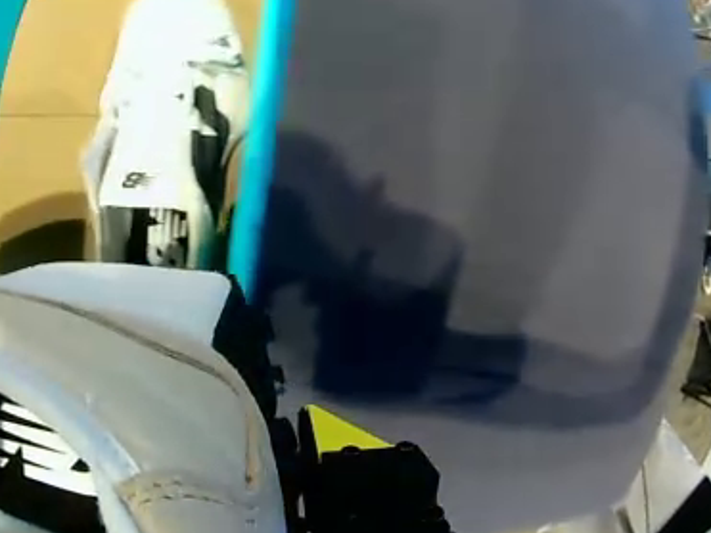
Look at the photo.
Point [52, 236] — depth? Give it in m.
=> Point [52, 236] sits about 0.293 m away.
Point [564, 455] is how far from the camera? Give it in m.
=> Around 0.445 m.
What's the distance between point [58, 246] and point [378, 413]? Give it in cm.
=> I'd say 34.5 cm.
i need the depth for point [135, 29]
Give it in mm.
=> Estimated at 224 mm.
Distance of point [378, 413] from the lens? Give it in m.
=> 0.383 m, roughly.
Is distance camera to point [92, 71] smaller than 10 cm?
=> No
